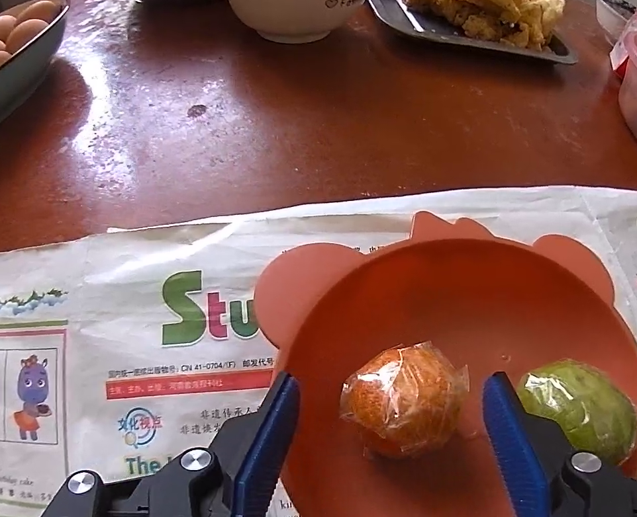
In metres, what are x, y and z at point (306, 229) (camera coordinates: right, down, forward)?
(-0.005, -0.013, 0.186)

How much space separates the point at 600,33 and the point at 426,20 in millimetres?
327

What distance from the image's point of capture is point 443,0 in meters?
0.311

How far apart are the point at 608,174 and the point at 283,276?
0.249 metres

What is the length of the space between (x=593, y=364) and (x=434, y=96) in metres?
0.203

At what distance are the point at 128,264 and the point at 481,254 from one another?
0.154 metres

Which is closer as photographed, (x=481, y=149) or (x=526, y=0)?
(x=481, y=149)

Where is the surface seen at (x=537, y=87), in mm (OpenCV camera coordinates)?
(179, -151, 290)

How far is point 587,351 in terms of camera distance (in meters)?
0.151

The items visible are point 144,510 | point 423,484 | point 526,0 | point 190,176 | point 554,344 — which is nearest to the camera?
point 144,510

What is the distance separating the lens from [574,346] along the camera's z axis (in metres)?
0.154

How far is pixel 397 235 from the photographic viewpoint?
190mm

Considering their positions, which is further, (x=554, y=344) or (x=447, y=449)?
(x=554, y=344)

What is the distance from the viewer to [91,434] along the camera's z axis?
0.443ft

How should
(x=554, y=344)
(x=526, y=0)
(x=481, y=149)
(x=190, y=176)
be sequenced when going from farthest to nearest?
(x=526, y=0), (x=481, y=149), (x=190, y=176), (x=554, y=344)

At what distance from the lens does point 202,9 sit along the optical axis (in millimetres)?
323

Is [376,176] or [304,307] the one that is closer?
[304,307]

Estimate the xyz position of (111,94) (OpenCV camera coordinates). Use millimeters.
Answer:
(-151, -116, 249)

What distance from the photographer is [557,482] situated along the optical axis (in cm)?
6.3

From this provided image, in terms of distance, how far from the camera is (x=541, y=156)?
240mm

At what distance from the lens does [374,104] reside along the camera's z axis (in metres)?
0.250

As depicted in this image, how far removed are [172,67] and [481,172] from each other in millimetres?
229

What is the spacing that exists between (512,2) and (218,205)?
1.001 feet
